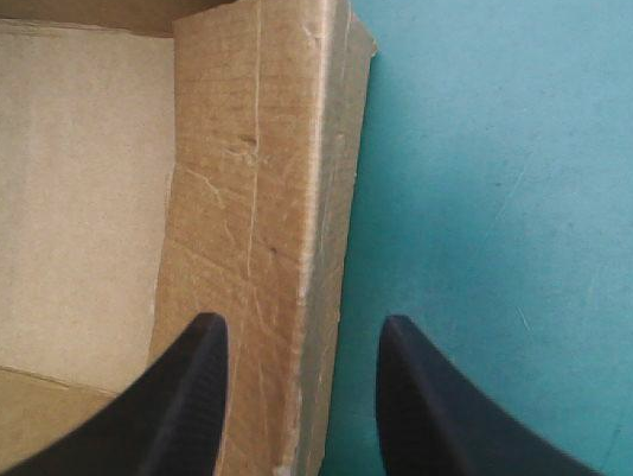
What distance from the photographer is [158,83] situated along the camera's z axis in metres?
0.274

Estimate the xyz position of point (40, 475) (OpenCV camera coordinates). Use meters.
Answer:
(-0.030, 0.026, 0.066)

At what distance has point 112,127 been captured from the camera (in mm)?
281

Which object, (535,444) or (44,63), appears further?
(44,63)

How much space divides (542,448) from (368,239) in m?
0.187

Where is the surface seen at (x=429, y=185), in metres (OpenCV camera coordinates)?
(0.049, -0.023, 0.256)

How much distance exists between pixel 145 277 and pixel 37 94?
10.7 cm

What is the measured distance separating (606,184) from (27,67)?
273 mm

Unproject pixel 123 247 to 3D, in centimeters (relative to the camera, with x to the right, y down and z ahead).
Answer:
(-9.5, 0.5, 28.7)

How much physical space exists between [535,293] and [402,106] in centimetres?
9.7

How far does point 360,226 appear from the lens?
10.34 inches

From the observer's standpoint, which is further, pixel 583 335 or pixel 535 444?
pixel 583 335

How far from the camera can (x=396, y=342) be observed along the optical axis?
0.107 meters

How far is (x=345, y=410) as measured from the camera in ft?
0.891

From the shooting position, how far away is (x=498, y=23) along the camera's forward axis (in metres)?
0.246

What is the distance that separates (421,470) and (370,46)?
179mm

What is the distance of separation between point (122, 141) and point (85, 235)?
2.01 inches

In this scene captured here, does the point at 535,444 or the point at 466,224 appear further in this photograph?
the point at 466,224

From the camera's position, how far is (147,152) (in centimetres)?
27.8

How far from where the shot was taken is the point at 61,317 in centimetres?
29.8

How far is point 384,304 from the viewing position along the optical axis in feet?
0.865
